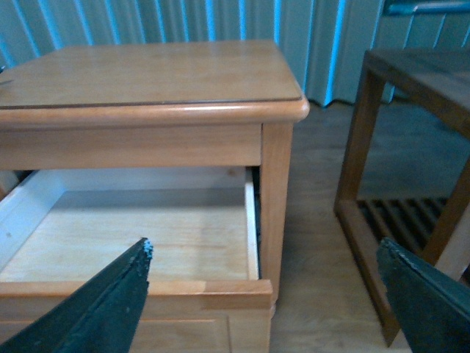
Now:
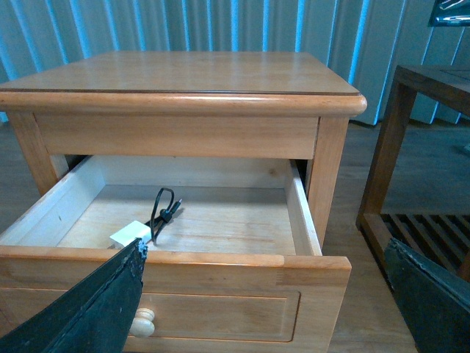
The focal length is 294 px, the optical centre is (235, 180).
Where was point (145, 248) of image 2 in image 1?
on the gripper
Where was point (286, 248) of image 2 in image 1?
[237, 255]
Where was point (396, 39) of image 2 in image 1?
[379, 13]
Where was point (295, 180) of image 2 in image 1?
[247, 185]
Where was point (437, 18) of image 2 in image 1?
[390, 8]
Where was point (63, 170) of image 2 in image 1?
[11, 183]
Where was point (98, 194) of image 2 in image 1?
[55, 203]
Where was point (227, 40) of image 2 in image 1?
[202, 22]
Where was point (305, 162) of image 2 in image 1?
[258, 165]
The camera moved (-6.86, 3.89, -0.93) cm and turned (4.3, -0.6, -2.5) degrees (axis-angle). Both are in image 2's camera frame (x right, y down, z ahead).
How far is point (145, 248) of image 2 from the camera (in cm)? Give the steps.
Match in image 1: it moves with the camera, so can't triangulate
Estimated depth: about 10.0 cm
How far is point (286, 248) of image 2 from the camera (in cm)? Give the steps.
Match in image 1: (237, 255)
Lens distortion: small
Without the rotation = (237, 255) rotated by (-4.3, 0.6, 2.5) degrees = (236, 279)
Disparity in x = 236 - 286 = -50 px
Pixels from centre = 236 - 235 = 1 px
Depth = (focal length * move right - pixels from centre * move ahead) / disparity = (294 * (-6.86) - 1 * (-0.93)) / (-50) = (-2016.84 - (-0.93)) / (-50) = -2015.91 / (-50) = 40.3 cm
